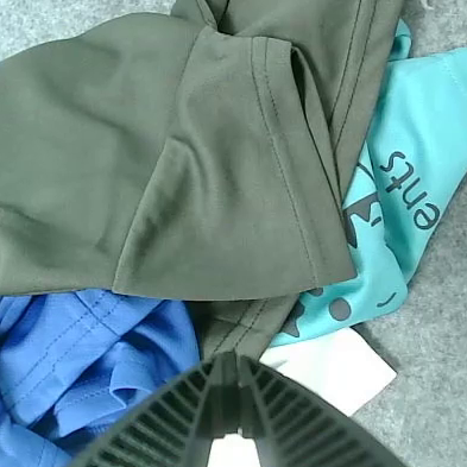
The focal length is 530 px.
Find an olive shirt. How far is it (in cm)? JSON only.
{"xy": [127, 157], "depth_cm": 24.8}
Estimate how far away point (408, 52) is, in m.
0.266
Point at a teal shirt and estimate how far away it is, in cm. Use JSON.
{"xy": [414, 181], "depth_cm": 26.0}
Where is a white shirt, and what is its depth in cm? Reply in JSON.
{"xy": [326, 371], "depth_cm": 25.7}
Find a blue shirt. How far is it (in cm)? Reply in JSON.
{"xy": [35, 371], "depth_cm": 22.8}
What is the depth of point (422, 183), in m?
0.257
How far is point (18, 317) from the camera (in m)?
0.246
